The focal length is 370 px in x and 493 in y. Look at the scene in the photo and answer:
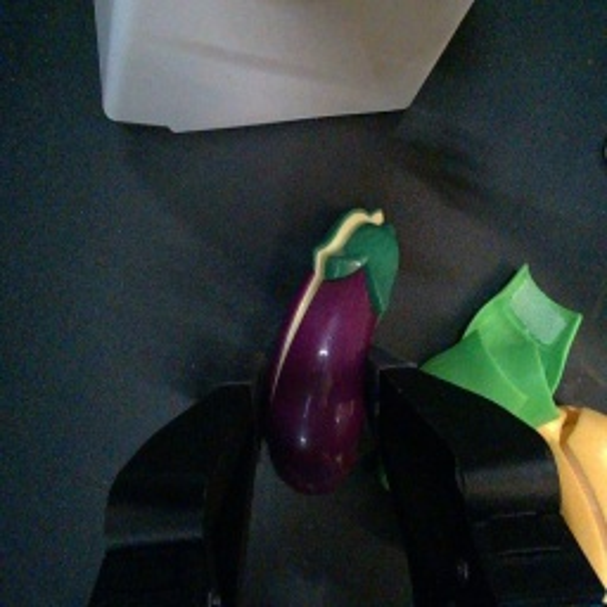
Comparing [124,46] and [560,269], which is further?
[560,269]

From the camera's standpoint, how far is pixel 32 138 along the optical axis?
0.140m

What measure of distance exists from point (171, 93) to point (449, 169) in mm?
96

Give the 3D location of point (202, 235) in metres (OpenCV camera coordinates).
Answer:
(-0.039, -0.020, 0.142)

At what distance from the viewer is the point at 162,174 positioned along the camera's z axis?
0.140 metres

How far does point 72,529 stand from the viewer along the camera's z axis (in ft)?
0.515

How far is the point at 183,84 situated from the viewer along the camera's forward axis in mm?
101

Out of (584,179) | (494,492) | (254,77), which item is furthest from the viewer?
(584,179)

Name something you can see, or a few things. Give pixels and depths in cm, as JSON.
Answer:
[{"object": "white box", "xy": [262, 55], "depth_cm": 9.2}, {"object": "green leafy stalk", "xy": [508, 349], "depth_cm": 12.8}, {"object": "eggplant", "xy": [323, 368], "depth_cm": 11.3}]

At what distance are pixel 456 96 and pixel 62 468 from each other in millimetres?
191

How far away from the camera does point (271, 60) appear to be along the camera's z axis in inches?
3.70

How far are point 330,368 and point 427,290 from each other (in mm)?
50

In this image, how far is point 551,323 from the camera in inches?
5.16

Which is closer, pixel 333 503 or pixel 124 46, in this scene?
pixel 124 46

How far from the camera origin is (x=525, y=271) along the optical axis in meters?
0.134

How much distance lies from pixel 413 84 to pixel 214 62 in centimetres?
6.0

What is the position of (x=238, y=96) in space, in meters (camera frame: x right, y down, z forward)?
(-0.020, -0.047, 0.111)

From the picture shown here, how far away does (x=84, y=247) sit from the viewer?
144 mm
